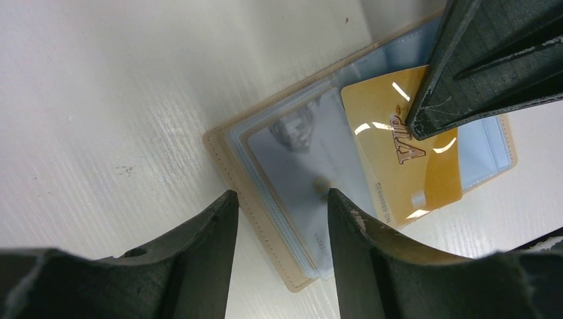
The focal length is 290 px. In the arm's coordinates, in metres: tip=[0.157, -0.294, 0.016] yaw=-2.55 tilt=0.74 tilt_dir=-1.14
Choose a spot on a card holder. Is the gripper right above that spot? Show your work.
Card holder: at (282, 149)
Spot straight below the gripper: (282, 196)
Gap right in the image ≈ 0.001 m
Gap up in the image ≈ 0.025 m
Image right, in the arm's axes = (cos(yaw), sin(yaw)) = (cos(-2.55), sin(-2.55)) = (-0.830, -0.558)
Image up, in the arm's axes = (-sin(yaw), cos(yaw)) = (0.558, -0.830)
Move = gap right × image right + gap up × image up = 0.001 × (-0.830, -0.558) + 0.025 × (0.558, -0.830) = (0.013, -0.021) m
Target = tip + move = (0.157, -0.294) + (0.013, -0.021) = (0.170, -0.315) m
Distance to move = √(0.013² + (-0.021)²) = 0.025 m
Lined up (within 0.02 m)? 0.025 ≥ 0.02, so no
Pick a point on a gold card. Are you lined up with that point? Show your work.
Gold card: at (411, 166)
Spot straight below the gripper: (282, 196)
Gap right in the image ≈ 0.069 m
Gap up in the image ≈ 0.014 m
Image right, in the arm's axes = (cos(yaw), sin(yaw)) = (cos(-2.55), sin(-2.55)) = (-0.830, -0.558)
Image up, in the arm's axes = (-sin(yaw), cos(yaw)) = (0.558, -0.830)
Move = gap right × image right + gap up × image up = 0.069 × (-0.830, -0.558) + 0.014 × (0.558, -0.830) = (-0.049, -0.050) m
Target = tip + move = (0.157, -0.294) + (-0.049, -0.050) = (0.108, -0.344) m
Distance to move = √((-0.049)² + (-0.050)²) = 0.070 m
Lined up (within 0.02 m)? 0.070 ≥ 0.02, so no
